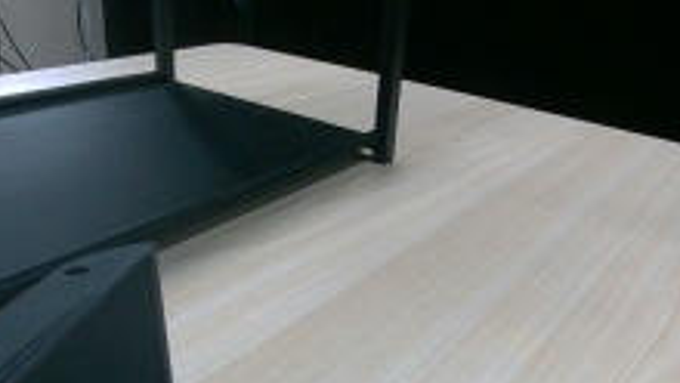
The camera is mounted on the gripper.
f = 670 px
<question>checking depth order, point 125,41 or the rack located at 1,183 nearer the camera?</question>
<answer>The rack located at 1,183, I think.</answer>
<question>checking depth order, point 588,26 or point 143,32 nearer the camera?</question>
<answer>Point 588,26, I think.</answer>
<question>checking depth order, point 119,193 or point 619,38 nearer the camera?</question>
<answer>Point 119,193, I think.</answer>
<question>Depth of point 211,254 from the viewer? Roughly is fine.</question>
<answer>Its depth is about 30 centimetres.</answer>
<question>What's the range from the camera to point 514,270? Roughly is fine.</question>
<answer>Maybe 31 centimetres.</answer>
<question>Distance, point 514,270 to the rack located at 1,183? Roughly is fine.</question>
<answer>Close to 25 centimetres.</answer>
